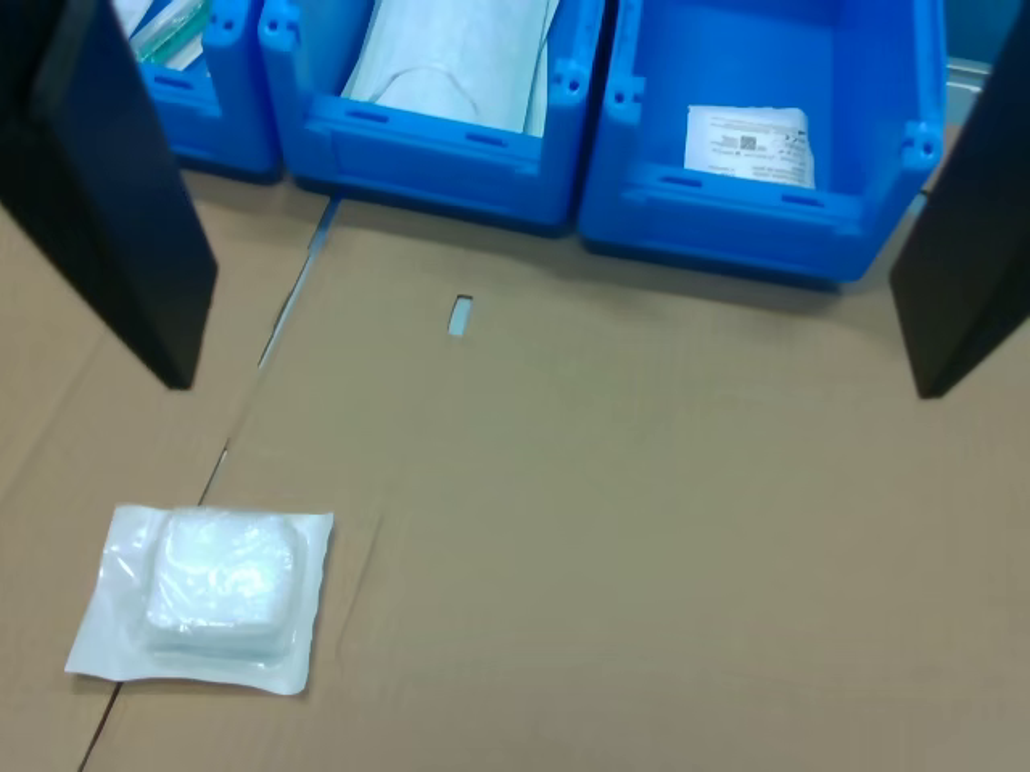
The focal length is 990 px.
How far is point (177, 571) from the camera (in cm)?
36.4
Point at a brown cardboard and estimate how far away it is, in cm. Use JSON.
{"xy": [673, 523], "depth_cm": 43.2}
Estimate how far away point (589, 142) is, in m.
0.49
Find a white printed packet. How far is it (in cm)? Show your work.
Location: (205, 595)
Opposite edges: (97, 587), (318, 605)
Apparent size = sqrt((318 - 97)**2 + (605 - 587)**2) = 222 px
True size ~ 8.4 cm
Distance = focal length * true size / apparent size = 990 * 8.4 / 222 = 37.5 cm
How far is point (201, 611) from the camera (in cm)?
35.9
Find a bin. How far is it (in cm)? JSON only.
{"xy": [860, 63], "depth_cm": 55.4}
